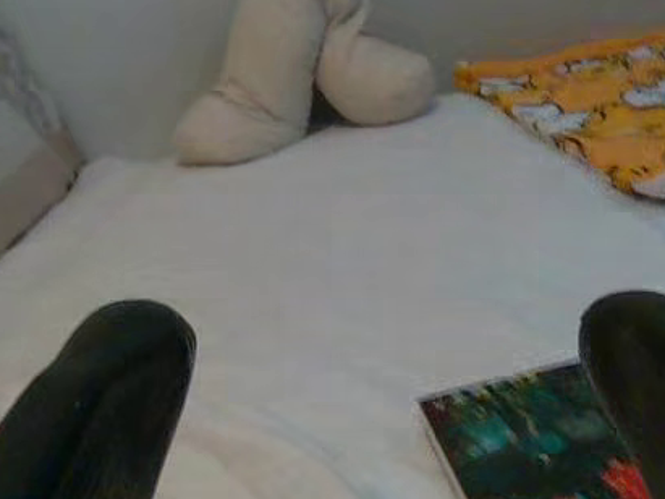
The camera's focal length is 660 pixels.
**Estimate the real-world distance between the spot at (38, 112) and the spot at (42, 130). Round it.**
4 cm

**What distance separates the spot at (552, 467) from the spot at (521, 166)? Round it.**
54 cm

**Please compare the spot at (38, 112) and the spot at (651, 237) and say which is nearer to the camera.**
the spot at (651, 237)

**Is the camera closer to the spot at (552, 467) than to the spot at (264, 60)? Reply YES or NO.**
YES

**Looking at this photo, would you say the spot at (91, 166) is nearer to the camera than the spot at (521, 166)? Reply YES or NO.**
NO

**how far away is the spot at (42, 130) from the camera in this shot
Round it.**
119 cm

